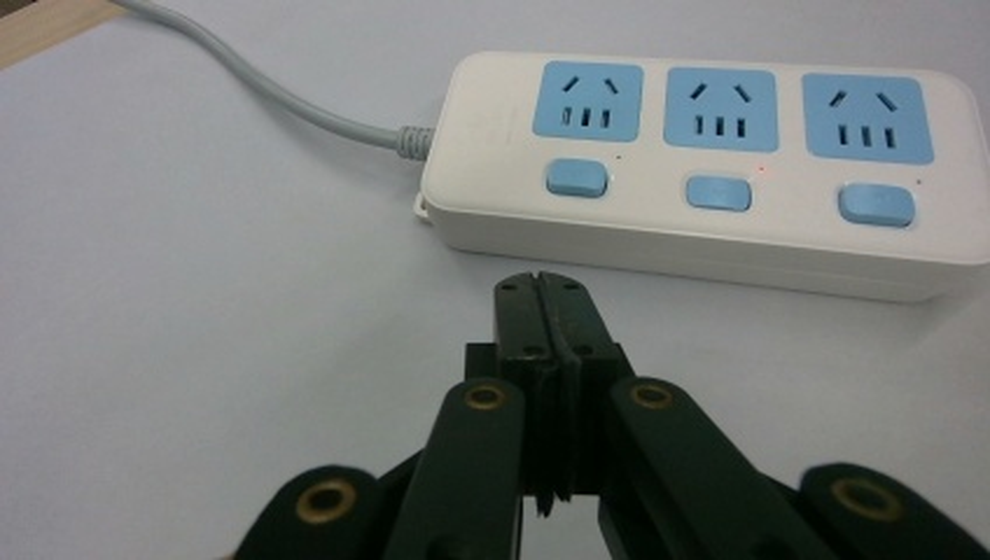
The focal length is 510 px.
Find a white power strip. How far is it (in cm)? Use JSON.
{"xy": [778, 176], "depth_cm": 15.1}
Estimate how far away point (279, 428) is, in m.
0.167
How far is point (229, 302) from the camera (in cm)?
19.0
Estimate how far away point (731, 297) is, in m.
0.169
